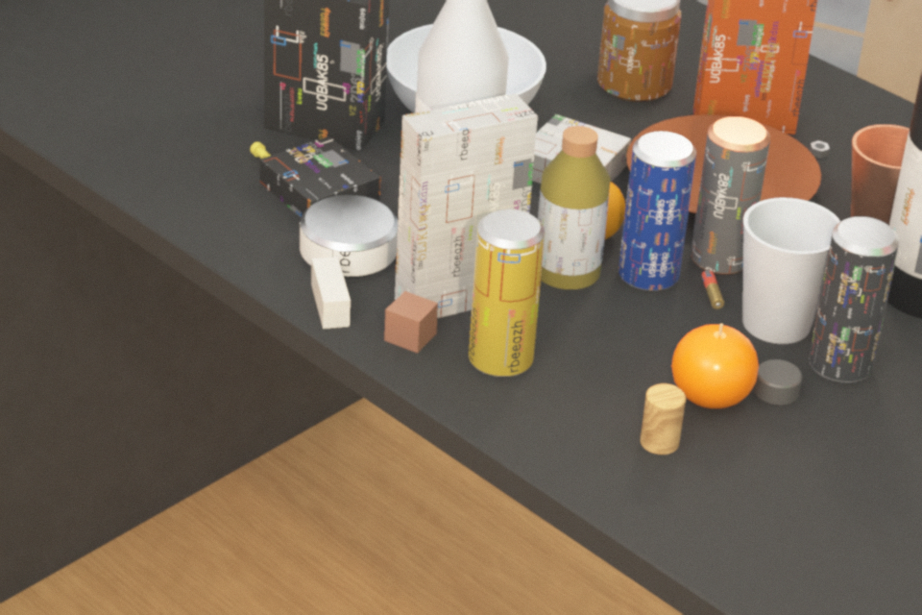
the depth at pixel (117, 159) (m)? A rough figure will do.
About 2.0 m
Give me the direct distance from the can at (853, 299) to pixel (531, 355). [m] A rough figure will do.
About 0.3 m
What distance is there between pixel (117, 159) and the box at (317, 175) (m)? A rough figure will do.
About 0.2 m
